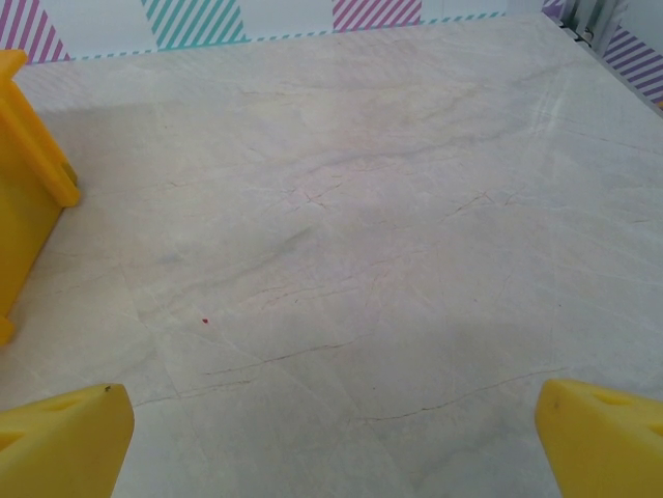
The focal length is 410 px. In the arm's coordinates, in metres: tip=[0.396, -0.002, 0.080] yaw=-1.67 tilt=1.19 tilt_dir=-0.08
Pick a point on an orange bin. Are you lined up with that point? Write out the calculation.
Orange bin: pixel (27, 196)
Going straight down, the gripper lands at: (341, 476)
Offset right in the image ≈ -0.157 m
Offset up in the image ≈ 0.122 m
Image right, in the arm's axes = (cos(yaw), sin(yaw)) = (cos(-1.67), sin(-1.67)) = (-0.099, -0.995)
Image up, in the arm's axes = (-sin(yaw), cos(yaw)) = (0.995, -0.099)
Move = offset right × image right + offset up × image up = -0.157 × (-0.099, -0.995) + 0.122 × (0.995, -0.099) = (0.137, 0.144) m
Goal = tip + move = (0.396, -0.002) + (0.137, 0.144) = (0.533, 0.142) m
Length of the move = √(0.137² + 0.144²) = 0.199 m
Lined up (within 0.02 m)? 0.199 ≥ 0.02, so no
